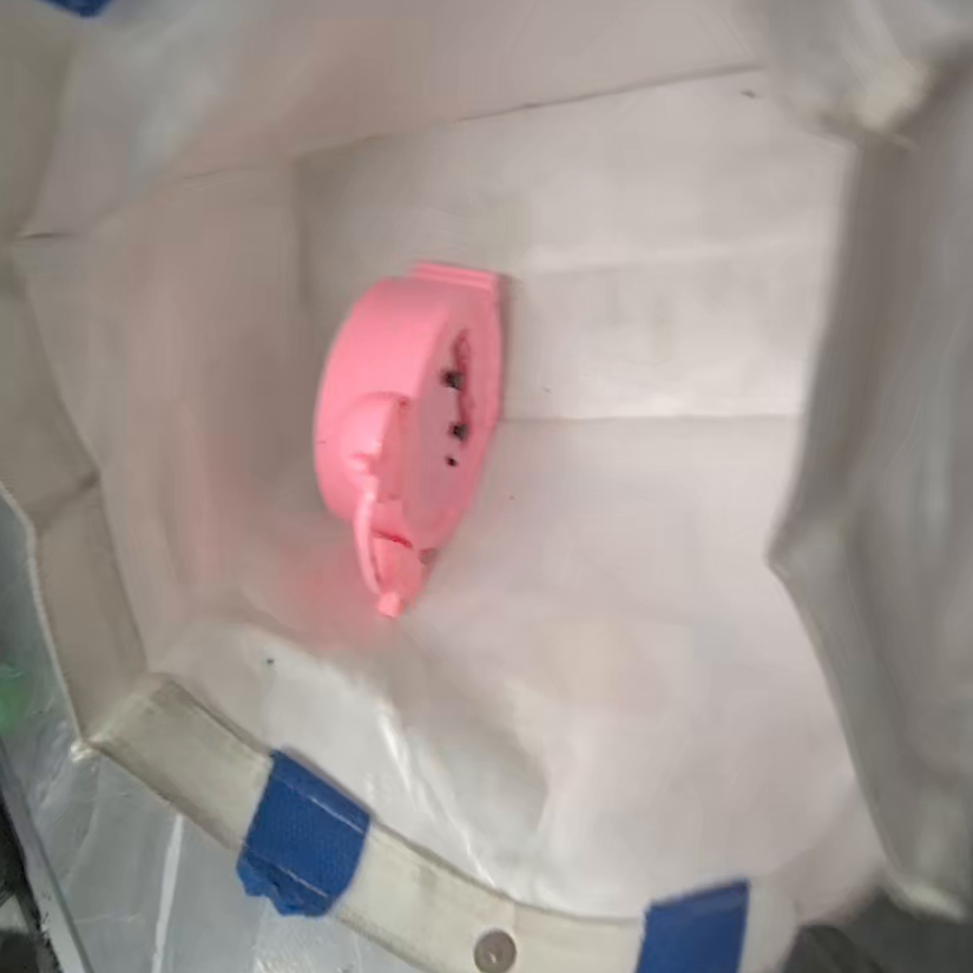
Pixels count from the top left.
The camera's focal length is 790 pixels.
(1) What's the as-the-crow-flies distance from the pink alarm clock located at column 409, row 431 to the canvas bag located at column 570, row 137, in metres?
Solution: About 0.112 m apart.
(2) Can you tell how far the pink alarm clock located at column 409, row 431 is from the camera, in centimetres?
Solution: The pink alarm clock located at column 409, row 431 sits about 28.3 cm away.
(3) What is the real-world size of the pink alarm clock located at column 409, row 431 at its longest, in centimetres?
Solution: I'd say 12.8 cm.
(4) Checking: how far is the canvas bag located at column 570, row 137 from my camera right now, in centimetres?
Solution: Roughly 28.1 cm.
